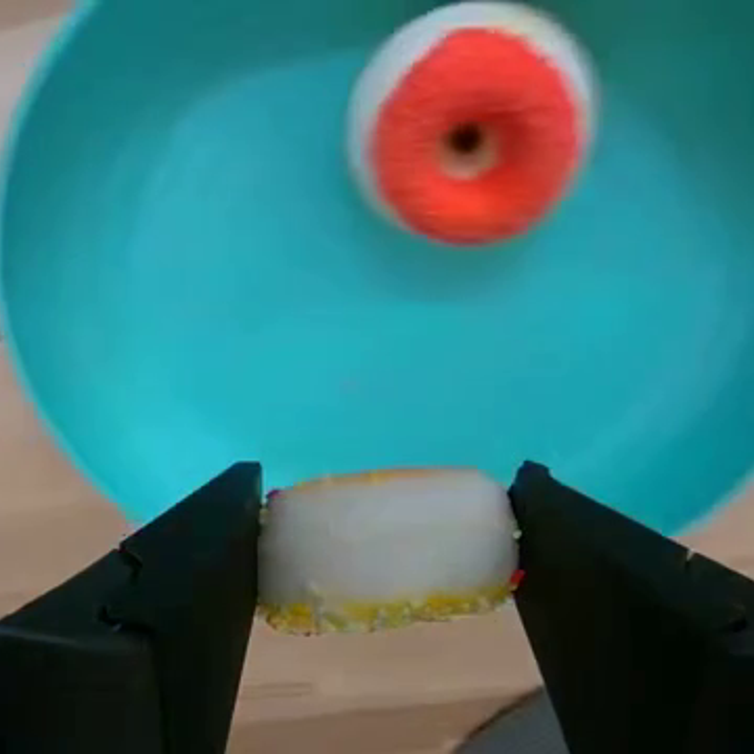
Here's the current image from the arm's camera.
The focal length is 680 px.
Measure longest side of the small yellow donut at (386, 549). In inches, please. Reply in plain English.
Around 1.4 inches, longest side.

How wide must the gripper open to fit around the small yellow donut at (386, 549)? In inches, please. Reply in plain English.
Around 0.8 inches, I'd say.

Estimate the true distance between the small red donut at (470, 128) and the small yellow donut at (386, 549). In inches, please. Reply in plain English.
I'd say 3.4 inches.

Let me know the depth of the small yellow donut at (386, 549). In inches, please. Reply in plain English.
It's 3.4 inches away.

